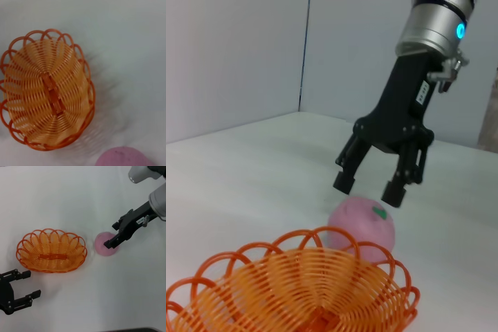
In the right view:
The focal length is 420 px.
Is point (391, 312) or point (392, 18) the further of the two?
point (392, 18)

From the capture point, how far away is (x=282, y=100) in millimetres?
811

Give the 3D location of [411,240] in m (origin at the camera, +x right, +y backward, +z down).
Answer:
(0.076, -0.397, 0.071)

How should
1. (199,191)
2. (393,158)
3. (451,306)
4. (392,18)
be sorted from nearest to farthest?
1. (451,306)
2. (199,191)
3. (393,158)
4. (392,18)

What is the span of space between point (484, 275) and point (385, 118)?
6.16 inches

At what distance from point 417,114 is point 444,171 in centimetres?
28.2

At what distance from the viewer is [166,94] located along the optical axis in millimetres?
556

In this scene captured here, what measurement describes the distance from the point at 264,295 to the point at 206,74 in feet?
1.435

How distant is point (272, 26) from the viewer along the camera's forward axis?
72.3 centimetres

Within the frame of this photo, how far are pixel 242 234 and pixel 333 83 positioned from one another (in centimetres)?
52.7

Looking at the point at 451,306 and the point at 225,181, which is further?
the point at 225,181

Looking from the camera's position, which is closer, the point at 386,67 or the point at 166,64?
the point at 166,64

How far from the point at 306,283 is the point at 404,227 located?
0.572ft

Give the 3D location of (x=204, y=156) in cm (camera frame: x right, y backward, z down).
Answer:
(-16.5, -55.6, -1.2)

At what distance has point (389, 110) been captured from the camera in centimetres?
34.8

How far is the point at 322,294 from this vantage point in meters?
0.270

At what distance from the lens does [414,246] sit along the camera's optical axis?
38.9 centimetres

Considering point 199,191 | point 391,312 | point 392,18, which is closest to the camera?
point 391,312

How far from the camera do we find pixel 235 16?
63.7cm

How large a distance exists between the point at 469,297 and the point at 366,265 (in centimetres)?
10.1

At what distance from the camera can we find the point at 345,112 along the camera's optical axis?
853mm

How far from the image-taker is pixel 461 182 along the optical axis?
571 mm

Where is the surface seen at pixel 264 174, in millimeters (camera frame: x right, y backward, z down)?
(-83, -519, 11)
